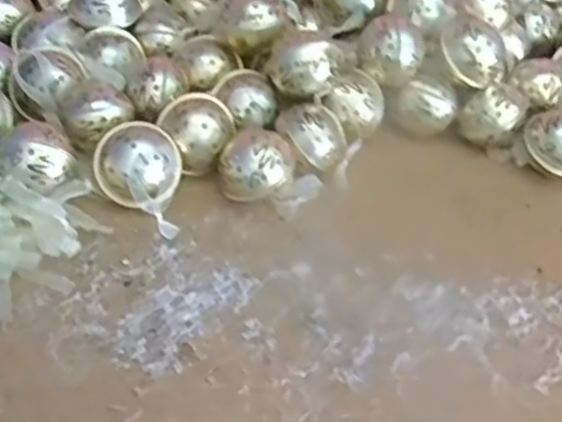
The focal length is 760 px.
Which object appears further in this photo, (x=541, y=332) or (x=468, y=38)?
(x=468, y=38)

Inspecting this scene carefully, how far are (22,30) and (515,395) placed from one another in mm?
474

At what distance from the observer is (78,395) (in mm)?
440

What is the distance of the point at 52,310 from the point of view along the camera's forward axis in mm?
478

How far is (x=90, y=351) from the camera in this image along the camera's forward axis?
463 millimetres

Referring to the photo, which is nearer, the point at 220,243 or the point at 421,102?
the point at 220,243

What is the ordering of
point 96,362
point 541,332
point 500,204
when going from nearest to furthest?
point 96,362, point 541,332, point 500,204

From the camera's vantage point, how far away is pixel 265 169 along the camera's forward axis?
1.791 ft

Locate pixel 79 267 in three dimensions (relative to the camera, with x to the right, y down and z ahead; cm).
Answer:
(-13.7, 3.8, 50.8)

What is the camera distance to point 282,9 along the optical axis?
624mm

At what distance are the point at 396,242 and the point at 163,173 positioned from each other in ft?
0.583

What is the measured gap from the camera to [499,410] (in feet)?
1.581

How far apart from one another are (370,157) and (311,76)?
0.273ft

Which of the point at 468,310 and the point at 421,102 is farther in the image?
the point at 421,102

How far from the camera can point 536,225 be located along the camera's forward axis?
0.608m

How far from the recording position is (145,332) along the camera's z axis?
0.480 m

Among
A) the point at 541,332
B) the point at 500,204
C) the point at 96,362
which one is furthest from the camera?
the point at 500,204

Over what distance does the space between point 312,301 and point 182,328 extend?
0.090 m

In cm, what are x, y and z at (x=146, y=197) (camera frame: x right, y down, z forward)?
(-9.2, -0.9, 51.6)

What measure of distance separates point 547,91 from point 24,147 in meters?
0.441

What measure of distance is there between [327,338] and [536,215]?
0.225 meters

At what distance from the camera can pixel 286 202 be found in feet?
1.895

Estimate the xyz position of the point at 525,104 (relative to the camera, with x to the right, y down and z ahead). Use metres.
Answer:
(0.202, -0.088, 0.644)
